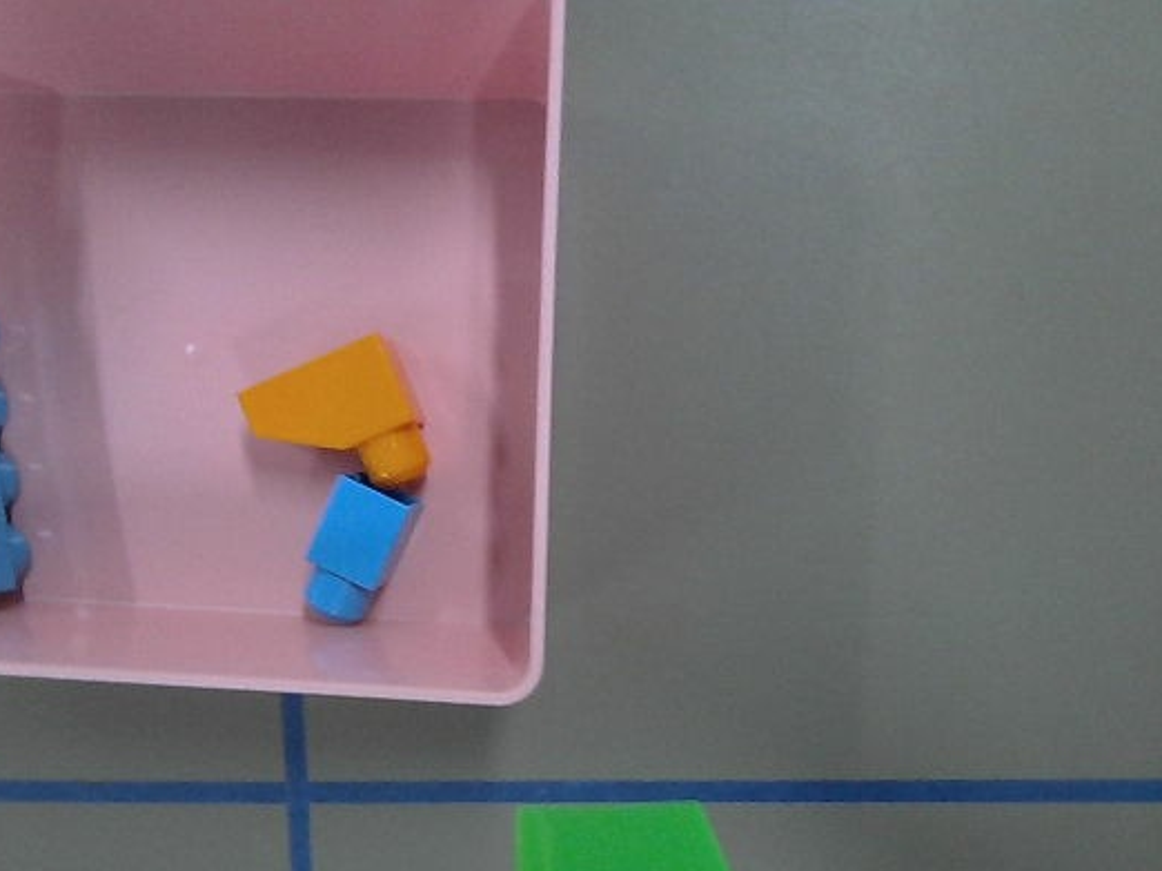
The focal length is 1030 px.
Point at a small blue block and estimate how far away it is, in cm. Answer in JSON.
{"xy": [366, 526], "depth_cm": 41.4}
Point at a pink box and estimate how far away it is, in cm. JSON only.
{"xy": [192, 192], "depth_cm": 44.5}
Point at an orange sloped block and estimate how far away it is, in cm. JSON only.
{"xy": [346, 399], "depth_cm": 41.3}
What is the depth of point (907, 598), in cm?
43.1
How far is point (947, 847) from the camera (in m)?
0.435
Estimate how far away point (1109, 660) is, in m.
0.425
